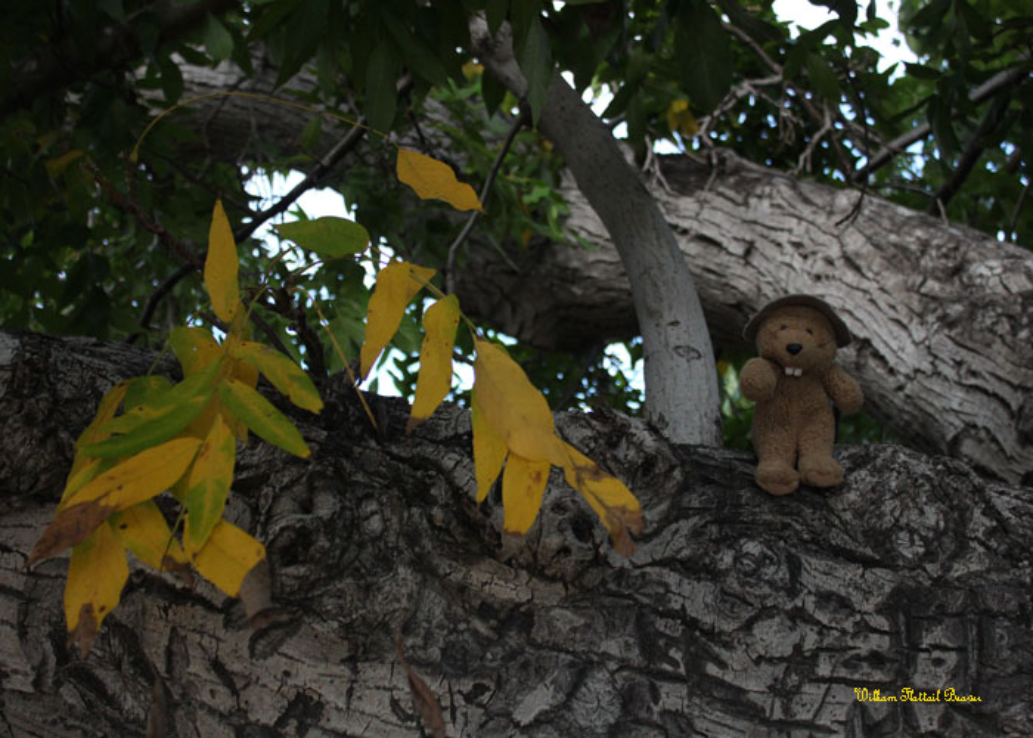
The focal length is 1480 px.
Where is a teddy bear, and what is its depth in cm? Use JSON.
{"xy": [797, 391], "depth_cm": 89.4}
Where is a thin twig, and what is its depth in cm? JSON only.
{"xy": [483, 198], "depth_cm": 115.9}
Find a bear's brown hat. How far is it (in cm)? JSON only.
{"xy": [805, 303], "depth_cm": 91.0}
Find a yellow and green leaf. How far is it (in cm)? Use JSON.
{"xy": [115, 493], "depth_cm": 66.1}
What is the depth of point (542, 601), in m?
0.808
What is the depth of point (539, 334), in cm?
159.1
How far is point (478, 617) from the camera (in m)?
0.802
